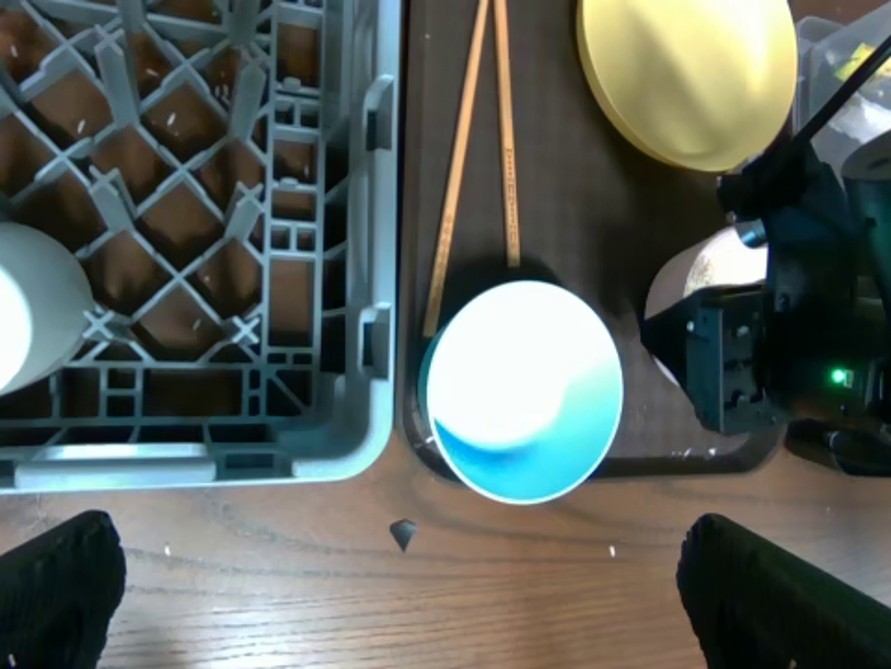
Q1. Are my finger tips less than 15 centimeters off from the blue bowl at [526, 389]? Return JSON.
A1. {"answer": false}

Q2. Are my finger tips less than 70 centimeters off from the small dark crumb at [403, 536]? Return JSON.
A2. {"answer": true}

